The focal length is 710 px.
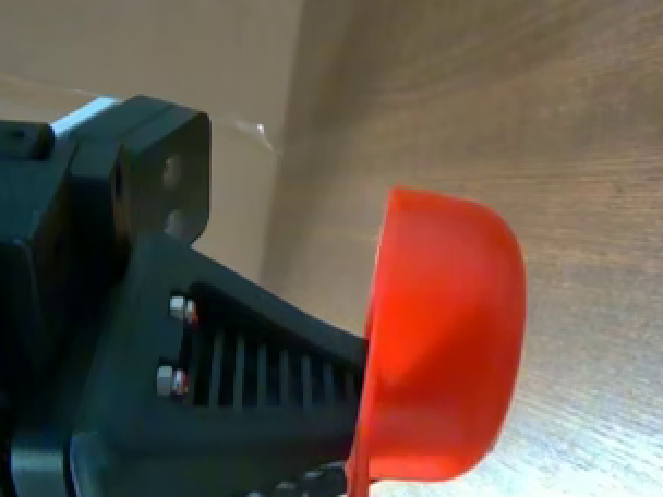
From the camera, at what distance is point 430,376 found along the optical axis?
4.71 inches

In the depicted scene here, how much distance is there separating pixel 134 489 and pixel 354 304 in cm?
44.9

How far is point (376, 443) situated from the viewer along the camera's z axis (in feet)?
0.400

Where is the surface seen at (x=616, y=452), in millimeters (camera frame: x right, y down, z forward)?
(111, 79, 268)

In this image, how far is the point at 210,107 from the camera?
859 millimetres

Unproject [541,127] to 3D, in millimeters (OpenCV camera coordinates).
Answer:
(104, -59, 350)

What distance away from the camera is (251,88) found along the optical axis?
0.871 meters

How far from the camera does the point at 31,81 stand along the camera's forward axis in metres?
0.798

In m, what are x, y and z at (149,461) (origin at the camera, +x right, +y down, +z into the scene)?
(-0.031, 0.036, 0.119)

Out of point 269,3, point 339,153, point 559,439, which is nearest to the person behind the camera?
point 559,439

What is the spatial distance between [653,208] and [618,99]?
0.185 ft

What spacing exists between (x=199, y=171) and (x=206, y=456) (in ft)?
0.366

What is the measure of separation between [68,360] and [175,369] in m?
0.019

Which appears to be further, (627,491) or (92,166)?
(627,491)

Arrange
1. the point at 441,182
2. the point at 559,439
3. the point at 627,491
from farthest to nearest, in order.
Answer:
the point at 441,182, the point at 559,439, the point at 627,491

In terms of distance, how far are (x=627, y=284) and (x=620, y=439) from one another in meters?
0.061

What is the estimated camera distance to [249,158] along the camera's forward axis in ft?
2.880

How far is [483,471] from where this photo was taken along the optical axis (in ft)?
1.162

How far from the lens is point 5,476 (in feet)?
0.400

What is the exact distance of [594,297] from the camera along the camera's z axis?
295 millimetres

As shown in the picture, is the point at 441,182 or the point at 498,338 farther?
the point at 441,182

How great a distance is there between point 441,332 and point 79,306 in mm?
72

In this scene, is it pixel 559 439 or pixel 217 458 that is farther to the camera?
pixel 559 439
